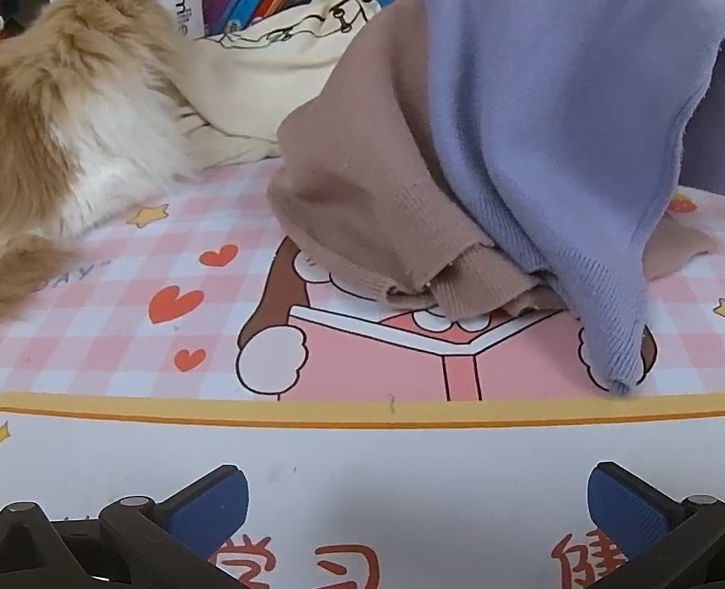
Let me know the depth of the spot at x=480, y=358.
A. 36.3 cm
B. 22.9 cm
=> B. 22.9 cm
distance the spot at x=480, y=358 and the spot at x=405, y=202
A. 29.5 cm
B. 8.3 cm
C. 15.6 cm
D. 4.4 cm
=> B. 8.3 cm
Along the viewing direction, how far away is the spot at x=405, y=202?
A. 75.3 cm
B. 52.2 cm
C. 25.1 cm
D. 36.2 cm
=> C. 25.1 cm
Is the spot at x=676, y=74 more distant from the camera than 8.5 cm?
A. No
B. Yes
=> B. Yes
